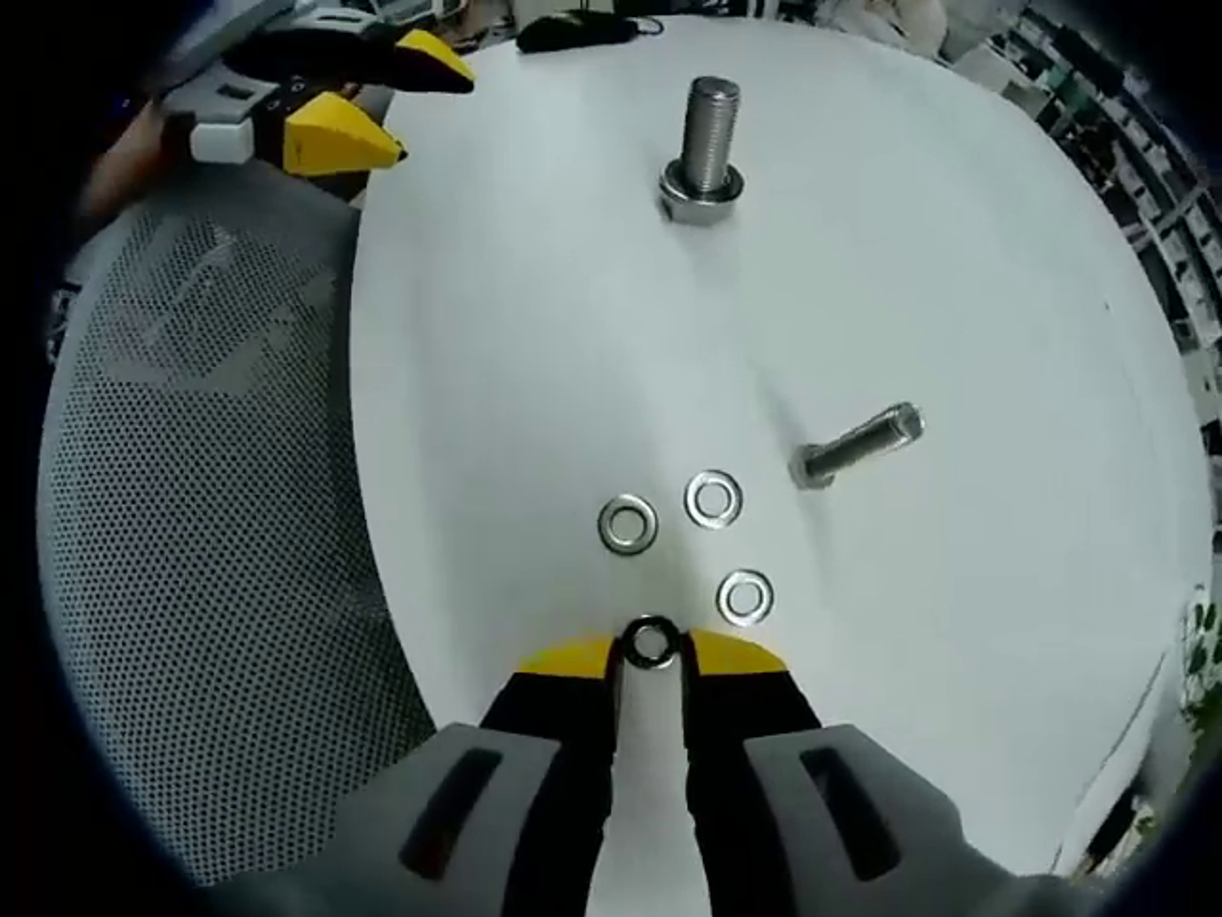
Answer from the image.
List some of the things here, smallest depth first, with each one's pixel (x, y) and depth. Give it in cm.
silver metal washer: [634, 654]; 12.3 cm
silver metal bolt: [814, 467]; 12.5 cm
silver metal washer: [739, 577]; 12.8 cm
silver metal washer: [623, 503]; 13.4 cm
silver metal washer: [707, 478]; 13.5 cm
silver metal bolt: [701, 186]; 14.0 cm

